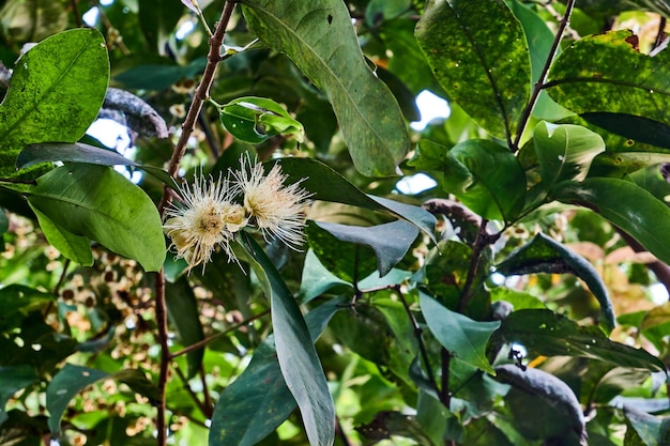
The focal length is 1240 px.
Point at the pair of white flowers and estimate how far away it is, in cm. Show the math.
Location: (234, 212)
Edge pixels: (164, 229), (310, 194)
Apparent size = √((310 − 164)² + (229 − 194)²) = 150 px
True size ≈ 6.2 cm
Distance = focal length × true size ÷ apparent size = 1240 × 6.2 ÷ 150 = 51.3 cm
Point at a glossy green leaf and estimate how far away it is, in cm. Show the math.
Location: (570, 339)
Edge pixels: (504, 322), (663, 367)
Apparent size = √((663 − 504)² + (367 − 322)²) = 165 px
True size ≈ 7.5 cm
Distance = focal length × true size ÷ apparent size = 1240 × 7.5 ÷ 165 = 56.4 cm
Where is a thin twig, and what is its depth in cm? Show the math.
Location: (419, 339)
Edge pixels: (398, 286), (447, 408)
Apparent size = √((447 − 398)² + (408 − 286)²) = 131 px
True size ≈ 6.1 cm
Distance = focal length × true size ÷ apparent size = 1240 × 6.1 ÷ 131 = 57.7 cm
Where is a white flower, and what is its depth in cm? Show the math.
Location: (204, 219)
Edge pixels: (188, 268), (225, 179)
Apparent size = √((225 − 188)² + (268 − 179)²) = 96 px
True size ≈ 4.0 cm
Distance = focal length × true size ÷ apparent size = 1240 × 4.0 ÷ 96 = 51.7 cm
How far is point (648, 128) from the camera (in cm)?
54.9
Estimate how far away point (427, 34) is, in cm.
54.5
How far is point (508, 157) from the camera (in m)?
0.547
